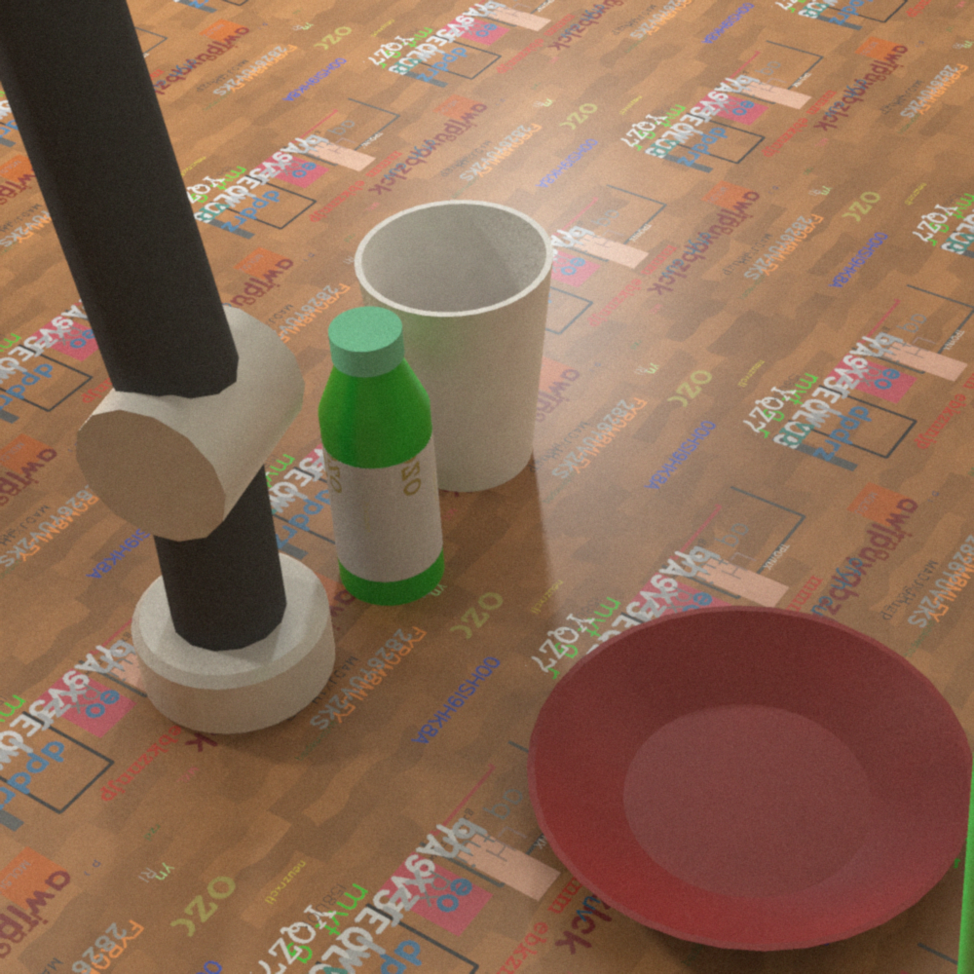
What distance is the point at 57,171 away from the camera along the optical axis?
0.677 m

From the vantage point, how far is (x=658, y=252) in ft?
3.516

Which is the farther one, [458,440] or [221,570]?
[458,440]

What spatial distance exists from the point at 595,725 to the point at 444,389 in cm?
17.1

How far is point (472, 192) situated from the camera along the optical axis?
112.3cm

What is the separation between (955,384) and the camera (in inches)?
38.53

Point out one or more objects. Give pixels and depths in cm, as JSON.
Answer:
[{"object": "bottle", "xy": [380, 463], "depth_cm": 82.9}]

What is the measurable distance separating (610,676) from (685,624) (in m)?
0.040

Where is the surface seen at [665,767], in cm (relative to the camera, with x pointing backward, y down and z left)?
(-80.4, 11.2, -7.1)

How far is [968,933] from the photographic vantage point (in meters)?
0.377

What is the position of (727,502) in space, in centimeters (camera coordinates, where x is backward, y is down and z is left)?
(-92.4, 0.7, -11.0)

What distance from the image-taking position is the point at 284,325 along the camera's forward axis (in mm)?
1040

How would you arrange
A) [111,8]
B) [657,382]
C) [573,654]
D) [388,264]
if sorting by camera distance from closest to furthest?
[111,8] < [573,654] < [388,264] < [657,382]

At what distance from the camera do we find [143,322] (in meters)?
0.713

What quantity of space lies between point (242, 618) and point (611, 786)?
16.2 cm

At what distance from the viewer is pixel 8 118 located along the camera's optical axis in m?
1.207

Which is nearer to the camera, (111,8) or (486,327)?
(111,8)

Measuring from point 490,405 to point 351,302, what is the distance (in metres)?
0.181
